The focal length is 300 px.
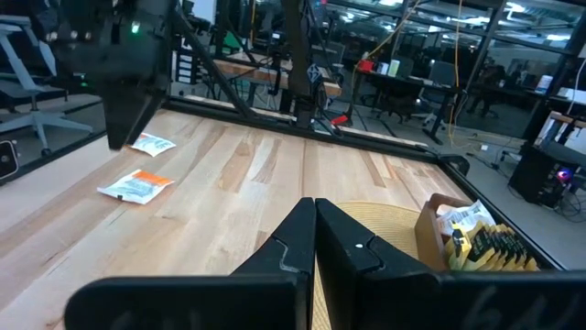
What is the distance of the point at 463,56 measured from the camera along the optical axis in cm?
337.8

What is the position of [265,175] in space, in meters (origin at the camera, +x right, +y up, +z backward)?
(-0.044, -0.020, -0.506)

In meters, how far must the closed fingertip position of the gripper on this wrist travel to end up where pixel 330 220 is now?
0.024

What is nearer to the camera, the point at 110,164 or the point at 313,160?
the point at 110,164

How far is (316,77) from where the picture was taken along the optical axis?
67.9 cm

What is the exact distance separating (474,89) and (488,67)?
282 mm

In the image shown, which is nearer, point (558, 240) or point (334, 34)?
point (558, 240)

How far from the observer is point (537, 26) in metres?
3.311

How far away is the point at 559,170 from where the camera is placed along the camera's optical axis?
247.6 cm

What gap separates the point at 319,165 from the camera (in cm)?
58.9

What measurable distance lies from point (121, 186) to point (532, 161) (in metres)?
3.327

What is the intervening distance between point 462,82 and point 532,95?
2.587ft

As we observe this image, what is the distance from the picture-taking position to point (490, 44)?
3484 millimetres

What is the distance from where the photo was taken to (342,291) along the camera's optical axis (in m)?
0.073

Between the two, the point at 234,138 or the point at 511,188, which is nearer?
the point at 234,138

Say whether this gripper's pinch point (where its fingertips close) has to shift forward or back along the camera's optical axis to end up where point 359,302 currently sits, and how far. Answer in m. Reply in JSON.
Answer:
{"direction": "back", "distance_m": 0.047}

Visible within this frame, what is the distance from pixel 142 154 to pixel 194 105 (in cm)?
26.9

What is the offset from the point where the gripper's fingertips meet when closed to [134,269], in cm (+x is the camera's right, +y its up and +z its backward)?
(-16.1, -8.2, -17.3)

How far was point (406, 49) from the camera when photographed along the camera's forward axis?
3.431 m

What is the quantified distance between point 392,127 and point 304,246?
143.27 inches

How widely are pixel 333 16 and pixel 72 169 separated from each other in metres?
3.498

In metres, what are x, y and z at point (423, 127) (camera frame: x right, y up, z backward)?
(1.664, 0.451, -3.738)

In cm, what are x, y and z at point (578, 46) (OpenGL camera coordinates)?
(295.6, 120.7, -304.2)

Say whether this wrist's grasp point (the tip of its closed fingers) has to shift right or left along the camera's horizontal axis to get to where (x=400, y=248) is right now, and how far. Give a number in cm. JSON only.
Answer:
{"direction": "right", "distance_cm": 13.2}

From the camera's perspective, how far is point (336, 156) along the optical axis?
649 mm

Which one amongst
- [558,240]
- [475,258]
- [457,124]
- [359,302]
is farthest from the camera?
[457,124]

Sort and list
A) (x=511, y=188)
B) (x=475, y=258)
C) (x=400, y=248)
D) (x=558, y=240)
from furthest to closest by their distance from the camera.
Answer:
(x=511, y=188) → (x=558, y=240) → (x=400, y=248) → (x=475, y=258)
